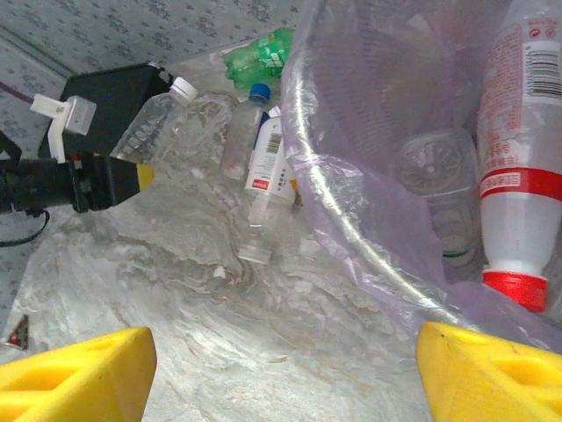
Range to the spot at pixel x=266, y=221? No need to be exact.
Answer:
0.48 m
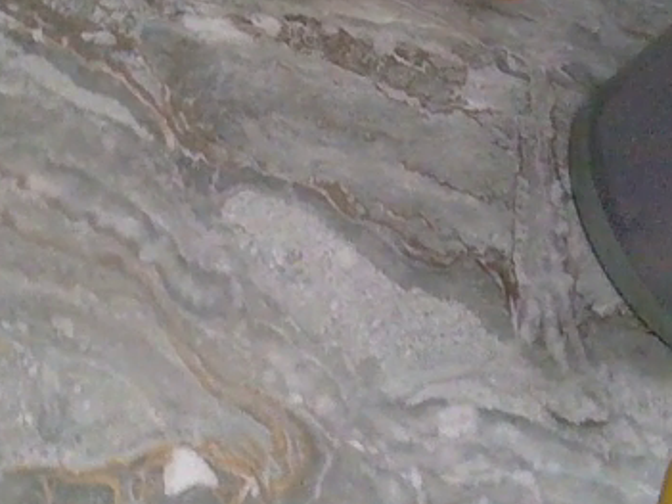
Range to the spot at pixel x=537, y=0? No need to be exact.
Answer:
0.52 m
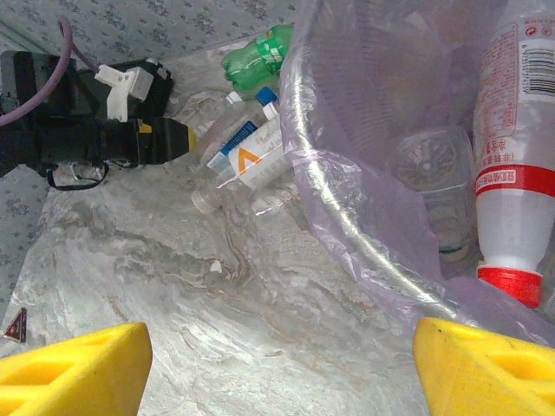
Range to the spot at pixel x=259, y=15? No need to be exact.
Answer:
0.59 m
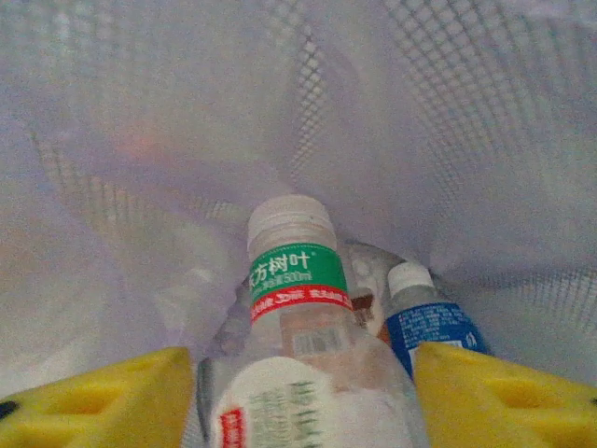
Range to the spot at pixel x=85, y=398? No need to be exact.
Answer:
0.07 m
